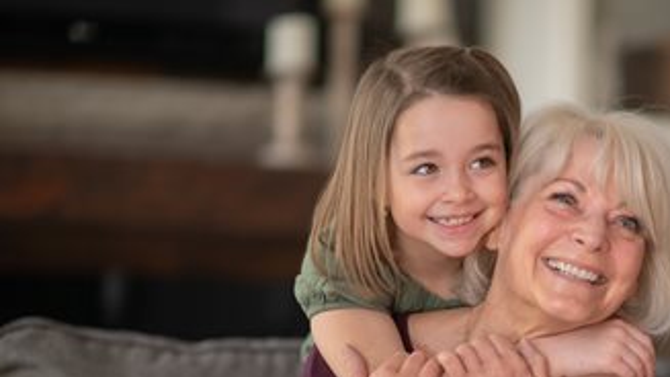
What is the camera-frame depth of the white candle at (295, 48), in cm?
419.3
